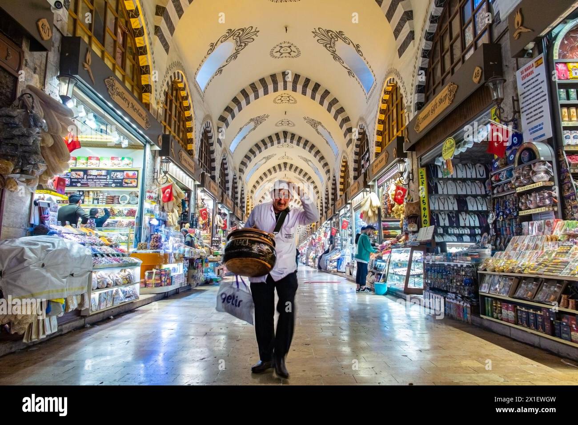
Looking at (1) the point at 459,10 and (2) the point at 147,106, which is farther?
(2) the point at 147,106

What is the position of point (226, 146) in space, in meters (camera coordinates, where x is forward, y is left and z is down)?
(15.05, 2.81, -3.01)

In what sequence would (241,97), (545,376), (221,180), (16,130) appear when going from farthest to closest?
1. (221,180)
2. (241,97)
3. (16,130)
4. (545,376)

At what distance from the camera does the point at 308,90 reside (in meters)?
13.1

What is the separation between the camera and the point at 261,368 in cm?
217

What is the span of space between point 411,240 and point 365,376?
177 inches

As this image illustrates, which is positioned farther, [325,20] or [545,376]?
[325,20]

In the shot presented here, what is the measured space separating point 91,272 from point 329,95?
37.0 feet

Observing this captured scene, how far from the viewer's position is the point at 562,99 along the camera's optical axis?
318cm

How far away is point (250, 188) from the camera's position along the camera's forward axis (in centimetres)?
2566

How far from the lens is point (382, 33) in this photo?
26.0ft

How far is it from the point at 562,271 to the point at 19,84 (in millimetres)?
4845

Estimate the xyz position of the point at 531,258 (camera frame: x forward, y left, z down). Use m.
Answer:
(2.97, -2.16, 0.41)

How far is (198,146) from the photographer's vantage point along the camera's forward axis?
33.3ft

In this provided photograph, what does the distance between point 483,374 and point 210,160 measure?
12.1 metres

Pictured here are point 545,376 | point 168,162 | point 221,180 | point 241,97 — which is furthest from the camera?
point 221,180

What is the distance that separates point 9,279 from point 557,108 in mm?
4878

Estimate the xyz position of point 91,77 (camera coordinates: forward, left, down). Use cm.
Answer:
(414, 246, -168)

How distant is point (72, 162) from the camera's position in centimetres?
639

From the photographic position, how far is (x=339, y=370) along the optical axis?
7.23 ft

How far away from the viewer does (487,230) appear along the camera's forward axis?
575 cm

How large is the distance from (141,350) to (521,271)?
3315 mm

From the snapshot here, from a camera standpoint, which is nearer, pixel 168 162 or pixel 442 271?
pixel 442 271
